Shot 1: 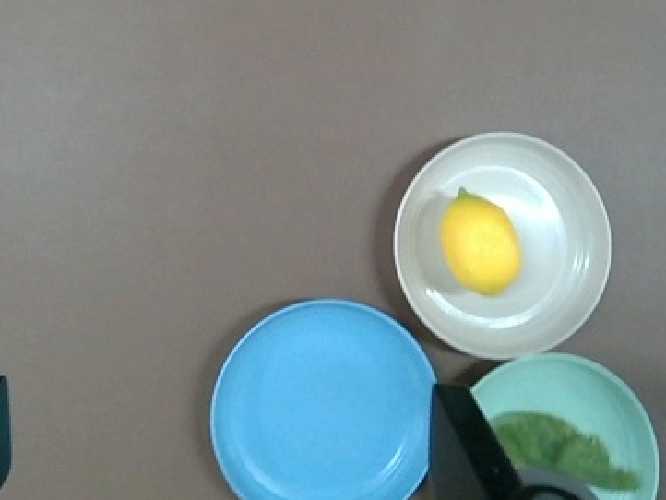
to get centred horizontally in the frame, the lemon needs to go left.
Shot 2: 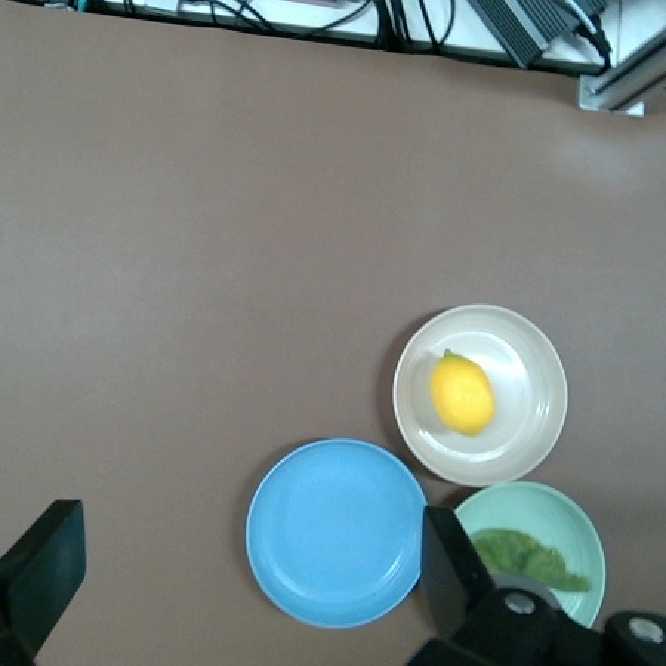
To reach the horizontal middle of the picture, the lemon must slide left.
